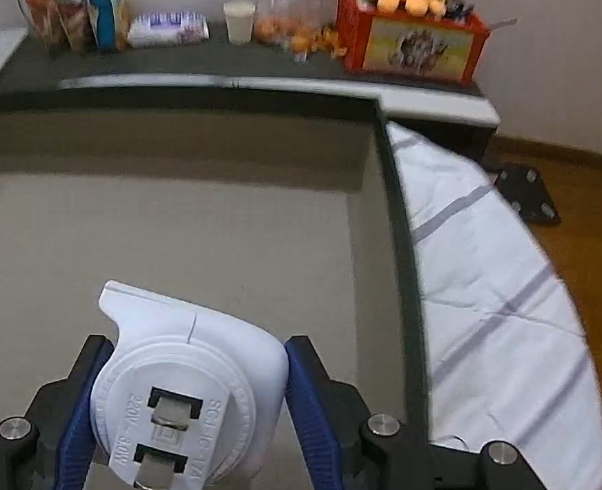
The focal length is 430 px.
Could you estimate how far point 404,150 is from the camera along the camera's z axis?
0.928 feet

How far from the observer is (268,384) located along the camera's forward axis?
0.100 meters

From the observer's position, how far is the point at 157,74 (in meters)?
0.830

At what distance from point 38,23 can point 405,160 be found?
1.010m

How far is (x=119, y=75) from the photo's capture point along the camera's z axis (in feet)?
2.689

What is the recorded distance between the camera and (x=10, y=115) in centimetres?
21.3

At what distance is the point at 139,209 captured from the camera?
0.741ft

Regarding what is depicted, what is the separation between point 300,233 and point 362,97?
0.082 m

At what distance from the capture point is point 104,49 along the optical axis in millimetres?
873

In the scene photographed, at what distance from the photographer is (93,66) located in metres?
0.839

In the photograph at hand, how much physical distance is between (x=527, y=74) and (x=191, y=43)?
105.5cm

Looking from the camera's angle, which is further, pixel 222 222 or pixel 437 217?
pixel 437 217

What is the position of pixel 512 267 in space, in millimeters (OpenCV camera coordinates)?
(131, 14, 238)

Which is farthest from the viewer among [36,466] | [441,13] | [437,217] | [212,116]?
[441,13]

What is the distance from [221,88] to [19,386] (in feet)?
0.608

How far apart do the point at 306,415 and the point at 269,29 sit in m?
0.989

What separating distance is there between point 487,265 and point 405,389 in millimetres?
120

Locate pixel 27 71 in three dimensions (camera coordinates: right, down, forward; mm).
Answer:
(-641, -432, 815)

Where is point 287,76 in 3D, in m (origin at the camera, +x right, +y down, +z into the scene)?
(-0.016, -0.358, 0.865)

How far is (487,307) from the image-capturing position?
0.220 metres

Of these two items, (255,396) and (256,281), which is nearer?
(255,396)

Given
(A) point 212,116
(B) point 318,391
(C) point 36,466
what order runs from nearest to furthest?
(C) point 36,466 < (B) point 318,391 < (A) point 212,116

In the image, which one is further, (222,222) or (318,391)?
(222,222)
